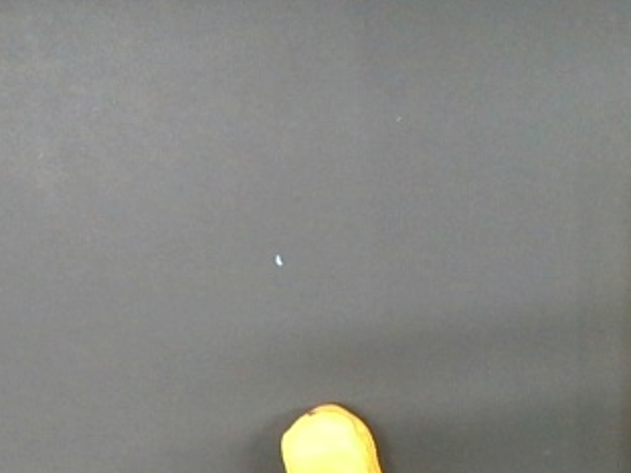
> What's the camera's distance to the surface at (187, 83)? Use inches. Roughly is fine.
21 inches.
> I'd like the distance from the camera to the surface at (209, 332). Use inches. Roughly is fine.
21 inches.
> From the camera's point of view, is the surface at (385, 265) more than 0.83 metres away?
No.
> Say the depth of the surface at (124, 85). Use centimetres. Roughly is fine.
52 centimetres.
